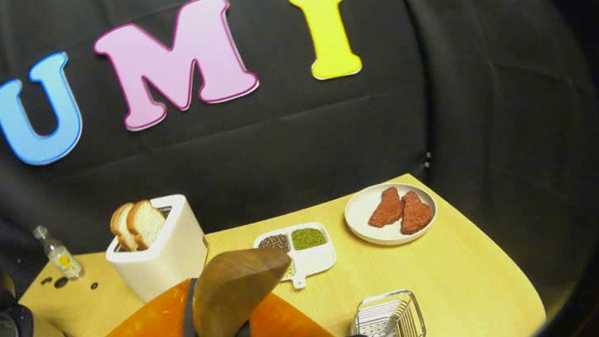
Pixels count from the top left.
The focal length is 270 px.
Measured from the camera, the spot at column 39, row 198 is 20 in away.
The spot at column 60, row 246 is at a depth of 18 in.
From where the picture was taken, the spot at column 97, row 170 is about 22 in away.
